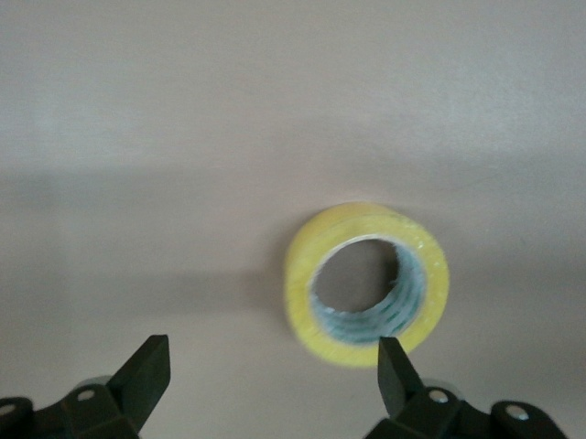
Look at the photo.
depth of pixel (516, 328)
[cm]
29.6 centimetres
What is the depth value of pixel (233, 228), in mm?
269 millimetres
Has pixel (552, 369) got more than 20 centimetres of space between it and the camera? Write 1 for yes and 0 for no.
1
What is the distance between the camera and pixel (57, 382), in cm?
29.0 centimetres
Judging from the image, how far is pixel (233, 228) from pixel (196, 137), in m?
0.071 metres
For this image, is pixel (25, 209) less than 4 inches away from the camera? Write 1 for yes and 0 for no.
0
